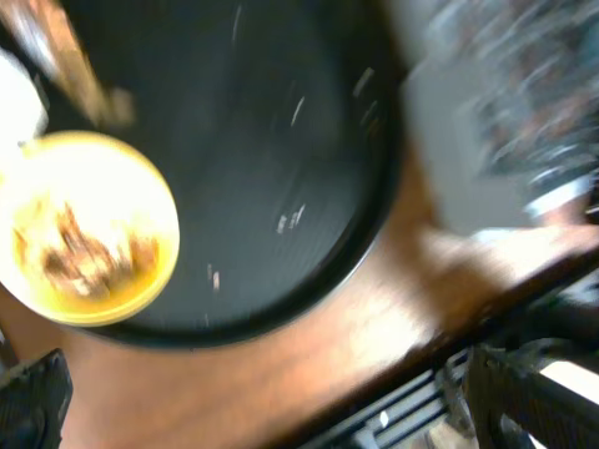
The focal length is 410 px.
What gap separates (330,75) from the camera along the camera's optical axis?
0.361m

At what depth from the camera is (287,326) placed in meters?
0.373

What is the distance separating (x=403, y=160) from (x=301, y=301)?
0.541 ft

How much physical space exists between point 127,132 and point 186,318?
0.159 m

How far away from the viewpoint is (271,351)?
1.215 feet

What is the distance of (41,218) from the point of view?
27.4 cm

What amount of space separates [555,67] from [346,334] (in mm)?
338

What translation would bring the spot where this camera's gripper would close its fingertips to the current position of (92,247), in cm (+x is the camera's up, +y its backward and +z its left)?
(1.7, -19.4, 14.5)

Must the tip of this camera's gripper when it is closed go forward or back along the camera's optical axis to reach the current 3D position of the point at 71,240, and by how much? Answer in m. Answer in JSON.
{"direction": "forward", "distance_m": 0.187}

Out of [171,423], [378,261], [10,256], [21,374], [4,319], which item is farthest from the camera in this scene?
[378,261]

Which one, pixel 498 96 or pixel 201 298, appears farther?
pixel 201 298

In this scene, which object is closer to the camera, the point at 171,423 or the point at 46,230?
the point at 46,230

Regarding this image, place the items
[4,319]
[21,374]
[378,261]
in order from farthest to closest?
[378,261] > [4,319] > [21,374]

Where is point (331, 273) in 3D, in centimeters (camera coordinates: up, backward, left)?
(-4.5, -37.3, -2.8)

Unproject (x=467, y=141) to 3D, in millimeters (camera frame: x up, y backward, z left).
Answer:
(68, -340, -136)

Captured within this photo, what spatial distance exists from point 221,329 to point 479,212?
0.244 m

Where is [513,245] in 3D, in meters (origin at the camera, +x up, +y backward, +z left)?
(-0.022, -0.452, -0.230)

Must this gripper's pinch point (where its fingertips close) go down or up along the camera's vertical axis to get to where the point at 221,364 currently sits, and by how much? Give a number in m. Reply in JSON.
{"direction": "down", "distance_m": 0.091}

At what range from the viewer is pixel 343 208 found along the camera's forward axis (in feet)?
1.237

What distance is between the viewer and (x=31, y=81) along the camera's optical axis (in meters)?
0.279

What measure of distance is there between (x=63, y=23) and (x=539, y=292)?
52.6 cm

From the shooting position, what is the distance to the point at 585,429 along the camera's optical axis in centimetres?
6.4

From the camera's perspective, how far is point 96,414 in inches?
12.74

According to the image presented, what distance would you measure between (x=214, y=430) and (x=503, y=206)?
31.3 centimetres

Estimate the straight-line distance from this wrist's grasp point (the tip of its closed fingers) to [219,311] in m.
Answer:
0.262

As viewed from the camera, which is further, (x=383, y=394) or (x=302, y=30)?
(x=383, y=394)

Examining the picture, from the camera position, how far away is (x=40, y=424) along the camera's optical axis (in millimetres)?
80
